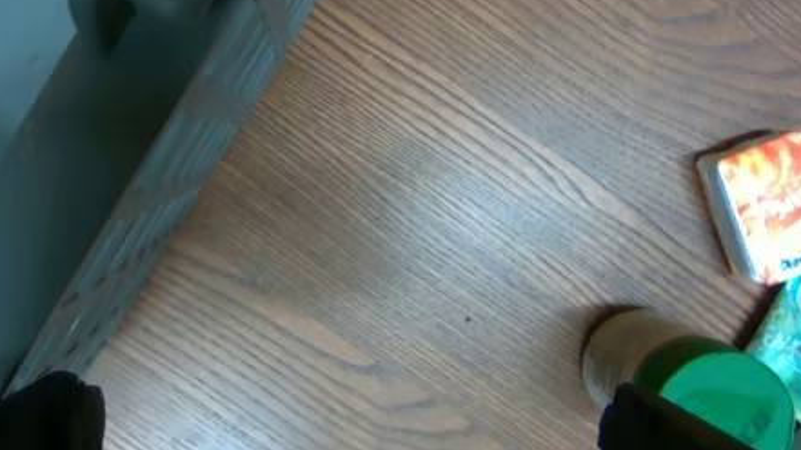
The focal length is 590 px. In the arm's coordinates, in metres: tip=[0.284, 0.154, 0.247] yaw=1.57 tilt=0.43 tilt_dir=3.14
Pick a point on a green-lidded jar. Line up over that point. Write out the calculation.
Green-lidded jar: at (643, 351)
Going straight down, the gripper lands at: (343, 245)
Offset right in the image: about 0.151 m
Offset up in the image: about -0.047 m
Image right, in the arm's axes = (cos(yaw), sin(yaw)) = (cos(1.57), sin(1.57)) = (0.001, 1.000)
Image up, in the arm's axes = (-sin(yaw), cos(yaw)) = (-1.000, 0.001)
Move = offset right * image right + offset up * image up = 0.151 * (0.001, 1.000) + (-0.047) * (-1.000, 0.001) = (0.047, 0.151) m
Goal = tip + move = (0.284, 0.154) + (0.047, 0.151) = (0.331, 0.305) m
Distance to move = sqrt(0.047^2 + 0.151^2) = 0.158 m
Lined up to begin with (within 0.02 m)? 0.158 >= 0.02, so no
